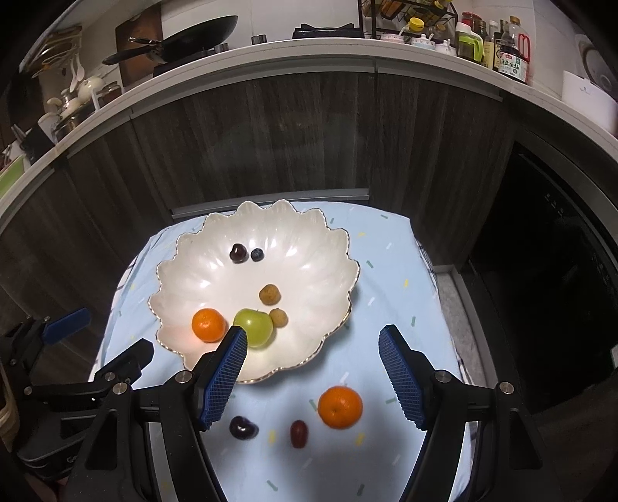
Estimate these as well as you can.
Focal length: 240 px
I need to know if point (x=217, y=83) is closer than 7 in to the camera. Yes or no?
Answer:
no
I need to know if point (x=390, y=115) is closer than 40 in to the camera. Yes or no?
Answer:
yes
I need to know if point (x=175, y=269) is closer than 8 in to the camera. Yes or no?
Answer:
no
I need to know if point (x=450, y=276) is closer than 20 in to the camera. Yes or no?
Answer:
no
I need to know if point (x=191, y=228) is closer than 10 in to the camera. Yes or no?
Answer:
no
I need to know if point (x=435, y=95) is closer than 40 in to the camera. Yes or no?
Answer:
yes
